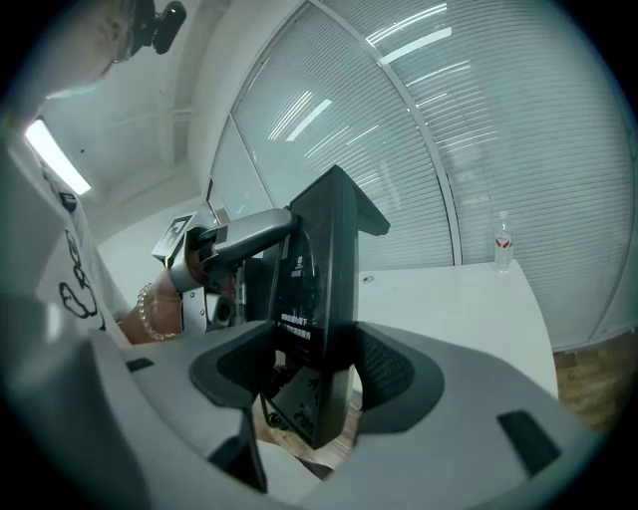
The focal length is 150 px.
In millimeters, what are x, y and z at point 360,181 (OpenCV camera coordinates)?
(209, -362, 719)

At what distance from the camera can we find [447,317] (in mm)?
405

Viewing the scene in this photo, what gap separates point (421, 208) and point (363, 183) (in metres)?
0.31

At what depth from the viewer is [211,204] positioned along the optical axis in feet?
8.28

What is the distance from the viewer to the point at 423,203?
1.918 ft

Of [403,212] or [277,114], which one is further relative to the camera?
[277,114]

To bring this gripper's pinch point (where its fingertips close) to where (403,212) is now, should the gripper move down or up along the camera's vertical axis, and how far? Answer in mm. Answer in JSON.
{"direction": "up", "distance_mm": 244}

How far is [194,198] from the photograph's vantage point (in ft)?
7.86

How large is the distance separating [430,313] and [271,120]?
140.3 centimetres

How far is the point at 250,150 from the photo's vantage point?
1088mm

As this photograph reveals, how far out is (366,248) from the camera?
88.4 centimetres

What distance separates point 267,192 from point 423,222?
3.800 ft

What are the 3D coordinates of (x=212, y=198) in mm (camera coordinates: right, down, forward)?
(-1955, -980, 2338)

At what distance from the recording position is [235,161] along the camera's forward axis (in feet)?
4.24

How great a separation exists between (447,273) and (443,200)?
1.064ft

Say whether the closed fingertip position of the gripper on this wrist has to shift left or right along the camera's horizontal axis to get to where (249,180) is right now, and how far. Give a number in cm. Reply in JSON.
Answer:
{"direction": "left", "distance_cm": 66.3}

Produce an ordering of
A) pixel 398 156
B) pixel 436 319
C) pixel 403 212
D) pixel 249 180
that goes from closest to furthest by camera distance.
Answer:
pixel 436 319, pixel 398 156, pixel 403 212, pixel 249 180

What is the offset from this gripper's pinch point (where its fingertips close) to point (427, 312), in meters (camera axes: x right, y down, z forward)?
(0.405, 0.170, 0.361)

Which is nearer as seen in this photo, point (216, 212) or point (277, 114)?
point (277, 114)

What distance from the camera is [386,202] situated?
69.1 centimetres

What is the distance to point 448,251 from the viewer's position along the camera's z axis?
0.59 meters

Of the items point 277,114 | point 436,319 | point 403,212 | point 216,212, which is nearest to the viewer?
point 436,319

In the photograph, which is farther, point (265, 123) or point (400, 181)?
point (265, 123)

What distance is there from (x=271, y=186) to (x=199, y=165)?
207.1 centimetres

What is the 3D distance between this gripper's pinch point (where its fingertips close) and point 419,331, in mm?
520

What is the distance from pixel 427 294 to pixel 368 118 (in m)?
0.82

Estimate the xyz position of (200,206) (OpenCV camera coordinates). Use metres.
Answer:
(-2.345, -0.899, 2.458)
